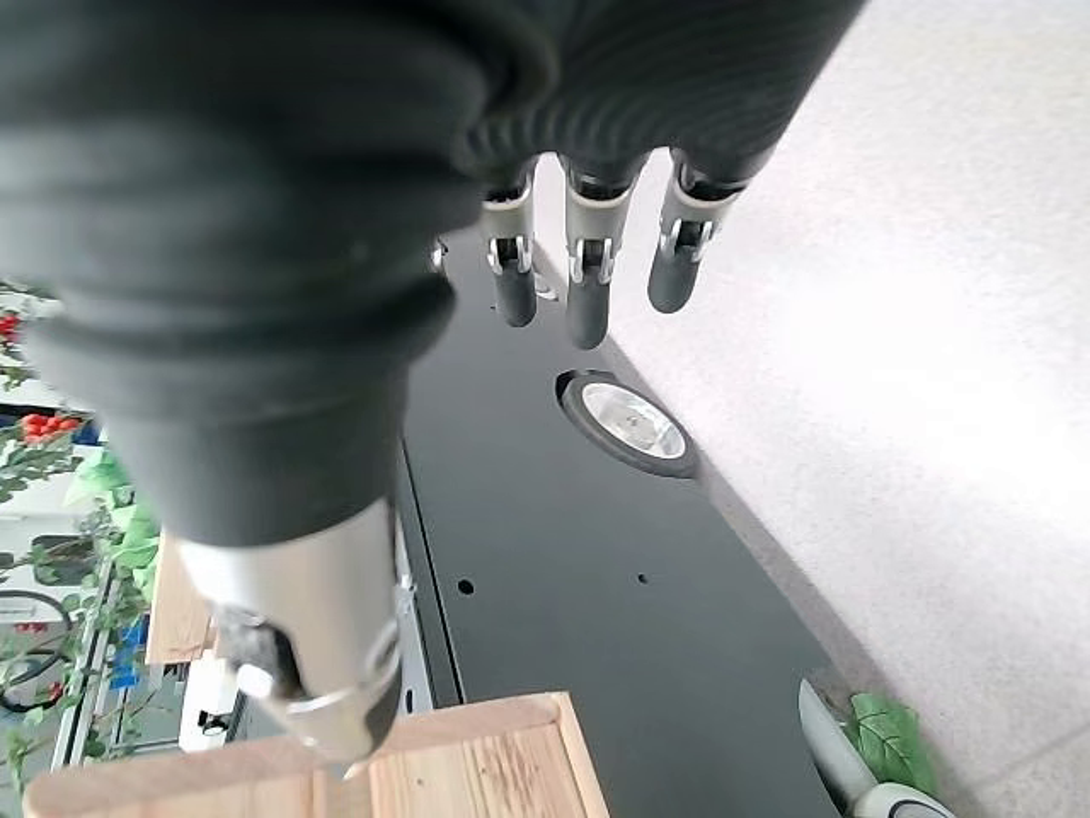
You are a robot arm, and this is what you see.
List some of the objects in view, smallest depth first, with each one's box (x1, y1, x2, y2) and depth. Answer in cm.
wooden board: [24, 694, 608, 818], 14.7 cm
dark gray metal cabinet: [402, 235, 836, 818], 38.5 cm
green leafy plant: [845, 694, 937, 796], 45.7 cm

